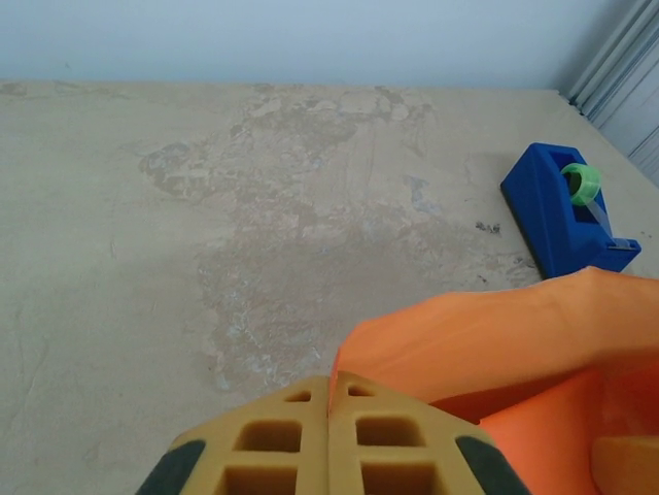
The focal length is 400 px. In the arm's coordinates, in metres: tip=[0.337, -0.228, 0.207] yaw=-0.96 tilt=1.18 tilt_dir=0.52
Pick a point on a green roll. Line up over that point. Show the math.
Green roll: pixel (580, 183)
Where the gripper would land: below the picture
Gap right in the picture ≈ 0.277 m
Gap up in the picture ≈ 0.270 m
Picture right, in the arm's axes = (cos(yaw), sin(yaw)) = (cos(-0.96), sin(-0.96)) = (0.574, -0.819)
Picture up, in the arm's axes = (-sin(yaw), cos(yaw)) = (0.819, 0.574)
Move = gap right × picture right + gap up × picture up = 0.277 × (0.574, -0.819) + 0.270 × (0.819, 0.574) = (0.380, -0.072) m
Target = tip + move = (0.337, -0.228) + (0.380, -0.072) = (0.717, -0.300) m
Length of the move = √(0.380² + (-0.072)²) = 0.387 m
Lined up before the move (within 0.02 m)? 0.387 ≥ 0.02, so no
